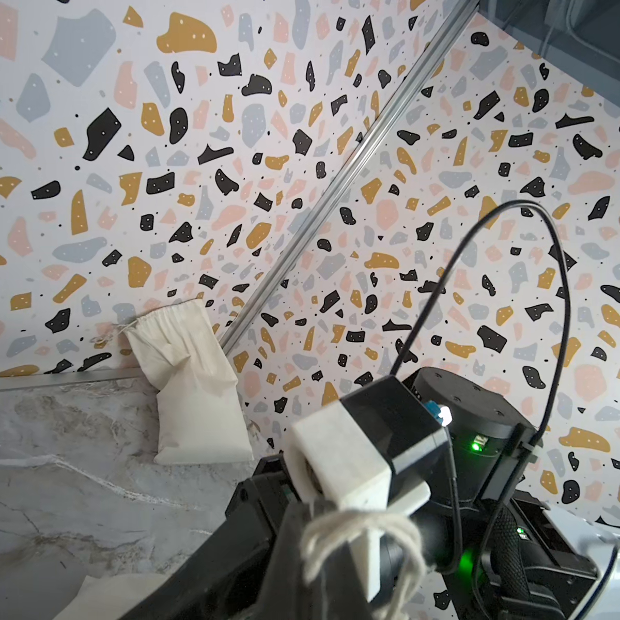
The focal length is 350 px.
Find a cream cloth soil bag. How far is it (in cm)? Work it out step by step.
Pixel: (180, 356)
Opposite edges: (170, 306), (205, 463)
Size in the image = sqrt((205 - 170)**2 + (463 - 306)**2) = 161 px
Actual size ~ 27.3 cm
Distance from the camera = focal length * actual size / size in the image = 350 * 27.3 / 161 = 59.3 cm
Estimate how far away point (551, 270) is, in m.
0.677
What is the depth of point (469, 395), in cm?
20.0
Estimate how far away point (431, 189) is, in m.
0.756
